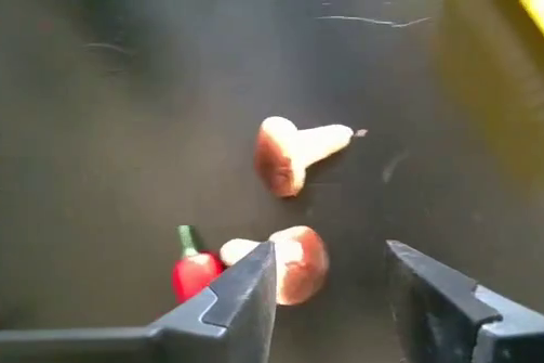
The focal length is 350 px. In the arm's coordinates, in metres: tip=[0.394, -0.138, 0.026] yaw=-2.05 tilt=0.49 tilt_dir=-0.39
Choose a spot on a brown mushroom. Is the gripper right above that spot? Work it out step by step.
Brown mushroom: pixel (291, 263)
Where the gripper would land: (334, 253)
Gap right in the picture ≈ -0.017 m
Gap up in the picture ≈ -0.003 m
Picture right, in the arm's axes = (cos(yaw), sin(yaw)) = (cos(-2.05), sin(-2.05)) = (-0.461, -0.887)
Picture up, in the arm's axes = (-sin(yaw), cos(yaw)) = (0.887, -0.461)
Move = gap right × picture right + gap up × picture up = -0.017 × (-0.461, -0.887) + (-0.003) × (0.887, -0.461) = (0.005, 0.016) m
New position = tip + move = (0.394, -0.138) + (0.005, 0.016) = (0.399, -0.122) m
Length of the move = √(0.005² + 0.016²) = 0.017 m
Lined up (within 0.02 m)? 0.017 < 0.02, so yes
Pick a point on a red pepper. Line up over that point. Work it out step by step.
Red pepper: pixel (194, 270)
Where the gripper would land: (334, 253)
Gap right in the picture ≈ -0.053 m
Gap up in the picture ≈ -0.006 m
Picture right, in the arm's axes = (cos(yaw), sin(yaw)) = (cos(-2.05), sin(-2.05)) = (-0.461, -0.887)
Picture up, in the arm's axes = (-sin(yaw), cos(yaw)) = (0.887, -0.461)
Move = gap right × picture right + gap up × picture up = -0.053 × (-0.461, -0.887) + (-0.006) × (0.887, -0.461) = (0.019, 0.050) m
New position = tip + move = (0.394, -0.138) + (0.019, 0.050) = (0.413, -0.088) m
Length of the move = √(0.019² + 0.050²) = 0.053 m
Lined up before moving (within 0.02 m)? 0.053 ≥ 0.02, so no
